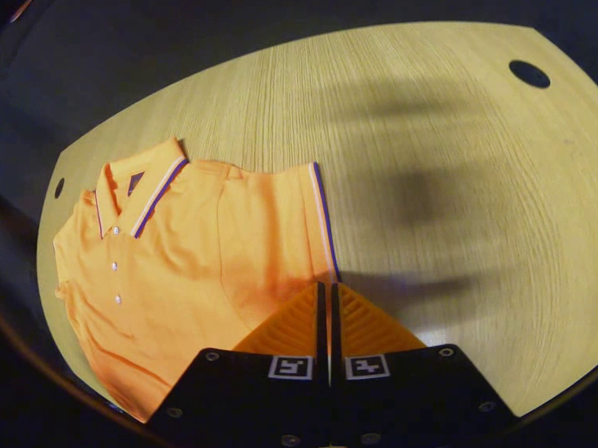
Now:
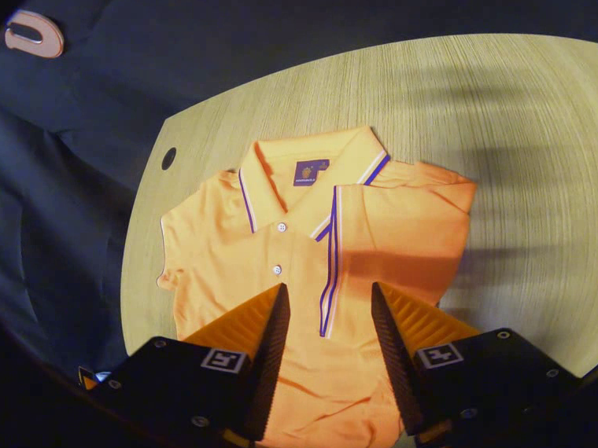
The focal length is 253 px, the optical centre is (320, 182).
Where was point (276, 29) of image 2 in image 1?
[128, 65]
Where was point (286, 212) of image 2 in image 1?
[118, 217]
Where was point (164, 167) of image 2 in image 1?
[56, 196]
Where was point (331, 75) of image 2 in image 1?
[168, 101]
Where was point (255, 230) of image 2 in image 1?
[102, 236]
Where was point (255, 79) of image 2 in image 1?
[121, 110]
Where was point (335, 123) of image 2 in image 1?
[159, 140]
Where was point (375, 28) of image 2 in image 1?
[202, 55]
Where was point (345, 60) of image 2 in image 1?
[181, 86]
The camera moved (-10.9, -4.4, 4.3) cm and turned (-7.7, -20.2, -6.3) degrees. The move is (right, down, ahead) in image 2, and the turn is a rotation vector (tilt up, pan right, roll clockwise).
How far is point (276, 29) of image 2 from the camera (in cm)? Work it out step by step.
In image 1: (128, 65)
Lens distortion: too large to triangulate
Estimated depth ~ 27.3 cm
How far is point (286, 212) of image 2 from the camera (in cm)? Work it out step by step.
In image 1: (118, 217)
Lens distortion: too large to triangulate
Estimated depth ~ 24.9 cm
